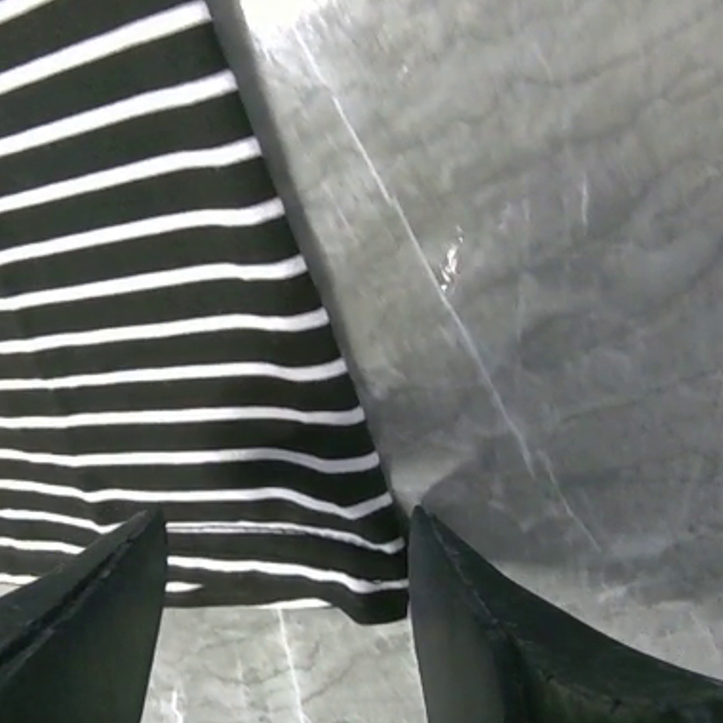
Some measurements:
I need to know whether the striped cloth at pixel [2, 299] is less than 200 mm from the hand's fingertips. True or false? True
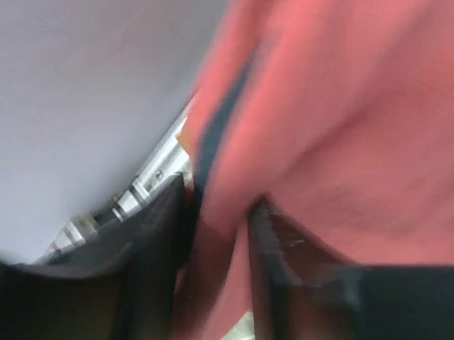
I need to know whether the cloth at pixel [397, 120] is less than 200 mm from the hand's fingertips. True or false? True
